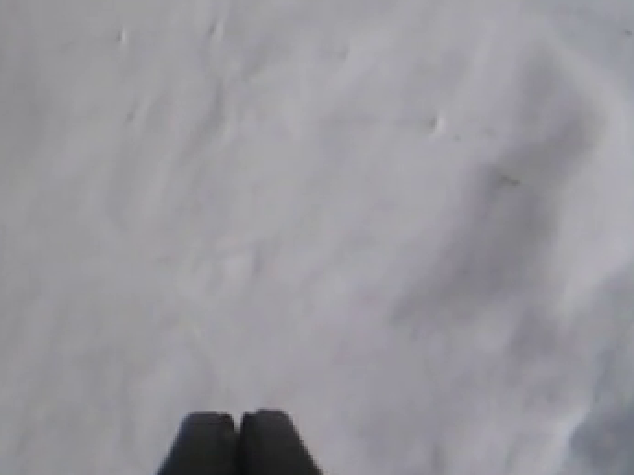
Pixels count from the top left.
more distant: the spot at 196,80 or the spot at 520,319 = spot at 196,80
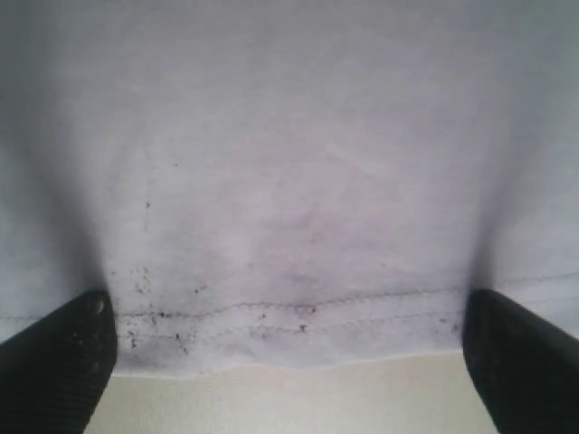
more distant: the spot at 44,297 or the spot at 349,405 = spot at 349,405
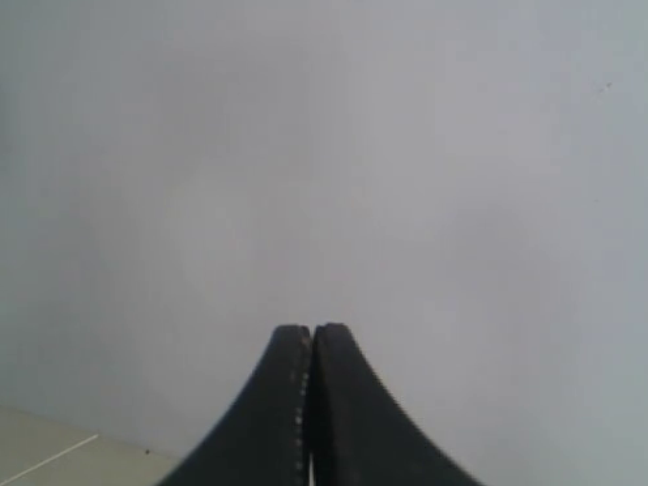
more distant: the spot at 58,273 or the spot at 538,86 = spot at 58,273
